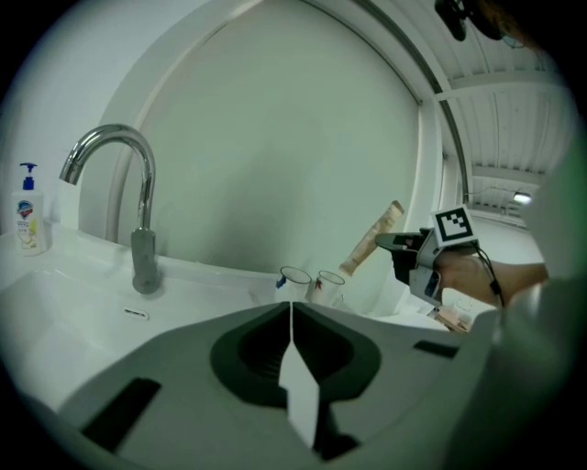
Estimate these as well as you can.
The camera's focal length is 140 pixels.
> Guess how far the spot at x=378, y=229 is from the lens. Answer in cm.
29.1 cm, roughly.
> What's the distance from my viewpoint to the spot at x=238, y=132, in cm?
About 36.4 cm.
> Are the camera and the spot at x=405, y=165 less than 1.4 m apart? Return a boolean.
True
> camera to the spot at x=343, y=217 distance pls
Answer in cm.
Estimated at 60.9 cm.
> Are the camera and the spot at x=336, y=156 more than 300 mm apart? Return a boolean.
True
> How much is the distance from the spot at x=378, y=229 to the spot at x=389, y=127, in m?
That's roughly 0.858 m.
